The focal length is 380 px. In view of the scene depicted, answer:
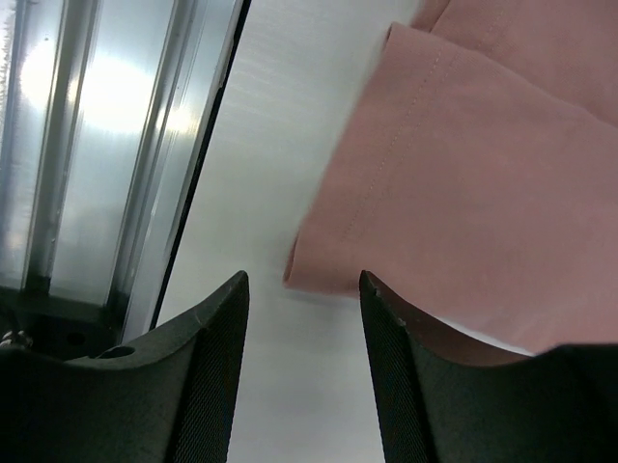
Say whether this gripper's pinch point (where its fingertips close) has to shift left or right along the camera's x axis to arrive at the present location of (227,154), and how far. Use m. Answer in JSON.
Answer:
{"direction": "left", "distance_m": 0.028}

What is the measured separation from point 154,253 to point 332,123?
0.088 metres

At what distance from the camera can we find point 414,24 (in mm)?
137

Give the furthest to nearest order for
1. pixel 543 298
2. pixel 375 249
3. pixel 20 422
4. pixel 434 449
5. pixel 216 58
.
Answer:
1. pixel 543 298
2. pixel 375 249
3. pixel 216 58
4. pixel 434 449
5. pixel 20 422

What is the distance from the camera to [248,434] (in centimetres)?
20.1

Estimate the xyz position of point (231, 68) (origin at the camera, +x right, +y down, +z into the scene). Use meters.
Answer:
(-0.027, -0.058, 0.132)

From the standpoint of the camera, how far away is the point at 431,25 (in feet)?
0.454

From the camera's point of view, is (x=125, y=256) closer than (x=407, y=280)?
Yes

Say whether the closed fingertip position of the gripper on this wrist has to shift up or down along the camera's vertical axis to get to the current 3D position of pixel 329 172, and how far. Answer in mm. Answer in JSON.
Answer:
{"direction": "up", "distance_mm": 45}

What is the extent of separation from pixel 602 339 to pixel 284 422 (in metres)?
0.192

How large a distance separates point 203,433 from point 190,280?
84mm

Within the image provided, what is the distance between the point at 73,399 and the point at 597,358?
0.182 feet

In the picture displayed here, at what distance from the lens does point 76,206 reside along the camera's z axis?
138 millimetres

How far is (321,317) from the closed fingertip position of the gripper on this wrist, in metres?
0.038

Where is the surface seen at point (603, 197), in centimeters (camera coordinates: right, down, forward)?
(14.3, -1.7, 18.0)

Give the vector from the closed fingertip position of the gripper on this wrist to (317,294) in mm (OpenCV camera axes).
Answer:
(7, 8, 25)

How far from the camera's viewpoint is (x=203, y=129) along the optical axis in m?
0.137

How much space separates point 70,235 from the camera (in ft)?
0.466

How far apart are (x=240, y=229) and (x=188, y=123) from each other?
0.148ft

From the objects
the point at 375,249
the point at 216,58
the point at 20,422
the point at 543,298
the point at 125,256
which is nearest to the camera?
the point at 20,422

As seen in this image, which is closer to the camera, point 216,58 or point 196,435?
point 196,435

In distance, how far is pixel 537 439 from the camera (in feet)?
0.132

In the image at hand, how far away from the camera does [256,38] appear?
0.129 metres

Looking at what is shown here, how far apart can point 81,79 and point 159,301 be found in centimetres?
8.9

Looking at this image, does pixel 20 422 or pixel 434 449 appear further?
pixel 434 449

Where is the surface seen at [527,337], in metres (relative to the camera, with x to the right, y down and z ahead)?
(0.123, 0.059, 0.209)

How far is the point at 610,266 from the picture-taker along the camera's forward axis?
0.198 meters
